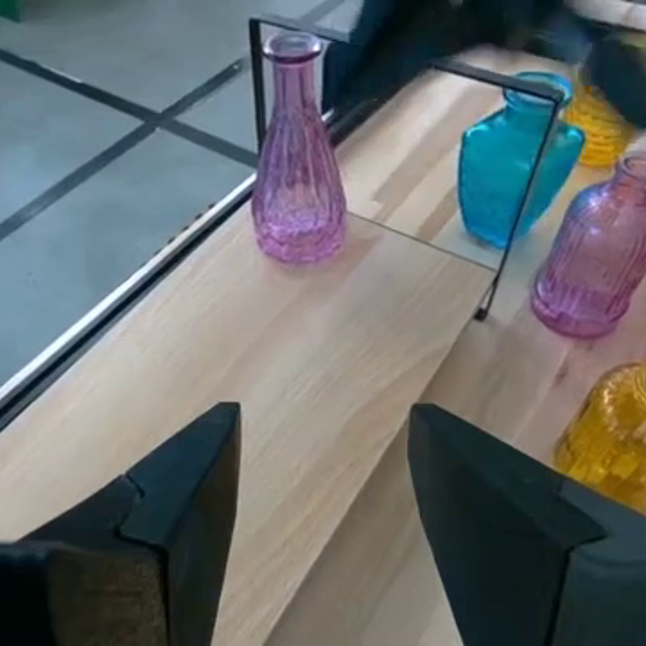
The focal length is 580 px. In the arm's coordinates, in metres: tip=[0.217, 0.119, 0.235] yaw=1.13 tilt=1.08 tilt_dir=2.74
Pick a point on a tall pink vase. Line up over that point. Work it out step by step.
Tall pink vase: pixel (618, 223)
Where the gripper would land: below the image
Gap right in the image ≈ 0.189 m
Gap up in the image ≈ 0.227 m
Image right, in the arm's axes = (cos(yaw), sin(yaw)) = (cos(1.13), sin(1.13)) = (0.427, 0.904)
Image up, in the arm's axes = (-sin(yaw), cos(yaw)) = (-0.904, 0.427)
Move = gap right × image right + gap up × image up = 0.189 × (0.427, 0.904) + 0.227 × (-0.904, 0.427) = (-0.125, 0.268) m
New position = tip + move = (0.217, 0.119) + (-0.125, 0.268) = (0.092, 0.387) m
Distance to move = √((-0.125)² + 0.268²) = 0.296 m
Lined up before moving (within 0.02 m)? 0.296 ≥ 0.02, so no
